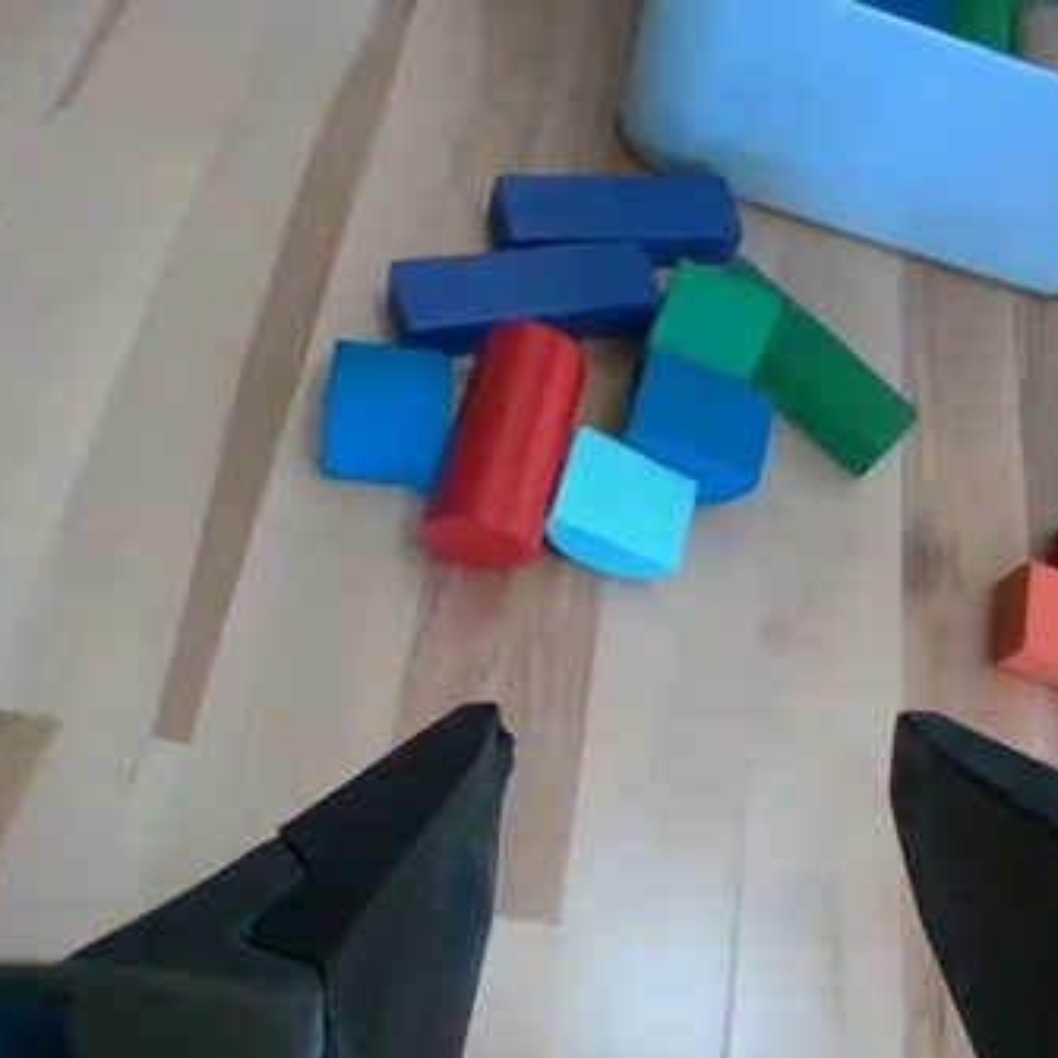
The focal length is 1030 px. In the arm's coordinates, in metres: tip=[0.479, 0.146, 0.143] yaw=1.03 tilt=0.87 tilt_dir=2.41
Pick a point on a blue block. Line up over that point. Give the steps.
Blue block: at (667, 210)
Spot straight below the gripper: (509, 946)
Gap right in the image: about 0.035 m
Gap up in the image: about 0.216 m
Image right, in the arm's axes = (cos(yaw), sin(yaw)) = (cos(1.03), sin(1.03)) = (0.515, 0.857)
Image up, in the arm's axes = (-sin(yaw), cos(yaw)) = (-0.857, 0.515)
Move = gap right * image right + gap up * image up = 0.035 * (0.515, 0.857) + 0.216 * (-0.857, 0.515) = (-0.167, 0.141) m
Target = tip + move = (0.479, 0.146) + (-0.167, 0.141) = (0.312, 0.287) m
Length of the move = sqrt((-0.167)^2 + 0.141^2) = 0.219 m
Lined up before the move (within 0.02 m)? 0.219 >= 0.02, so no
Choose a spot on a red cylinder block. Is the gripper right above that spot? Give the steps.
Red cylinder block: at (519, 408)
Spot straight below the gripper: (509, 946)
Gap right in the image: about -0.009 m
Gap up in the image: about 0.125 m
Image right, in the arm's axes = (cos(yaw), sin(yaw)) = (cos(1.03), sin(1.03)) = (0.515, 0.857)
Image up, in the arm's axes = (-sin(yaw), cos(yaw)) = (-0.857, 0.515)
Move = gap right * image right + gap up * image up = -0.009 * (0.515, 0.857) + 0.125 * (-0.857, 0.515) = (-0.112, 0.057) m
Target = tip + move = (0.479, 0.146) + (-0.112, 0.057) = (0.367, 0.203) m
Length of the move = sqrt((-0.112)^2 + 0.057^2) = 0.126 m
Lined up (within 0.02 m)? 0.126 >= 0.02, so no
